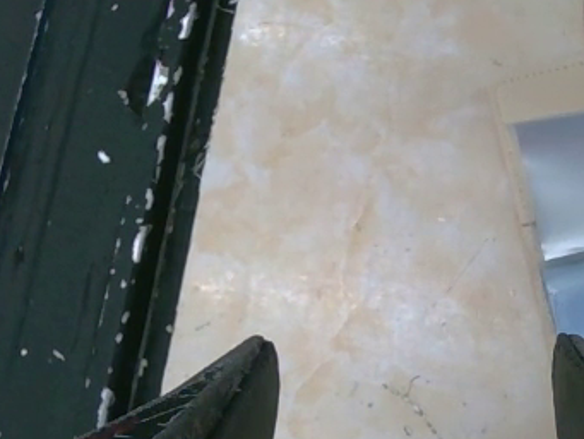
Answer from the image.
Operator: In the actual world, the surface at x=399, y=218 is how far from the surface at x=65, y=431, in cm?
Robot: 14.5
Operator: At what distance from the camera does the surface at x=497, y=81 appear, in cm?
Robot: 27.7
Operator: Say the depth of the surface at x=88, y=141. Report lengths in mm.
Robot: 314
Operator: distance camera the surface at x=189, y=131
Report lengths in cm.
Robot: 30.6
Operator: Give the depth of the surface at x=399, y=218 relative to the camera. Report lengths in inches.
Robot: 10.8
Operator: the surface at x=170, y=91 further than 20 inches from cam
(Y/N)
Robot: N
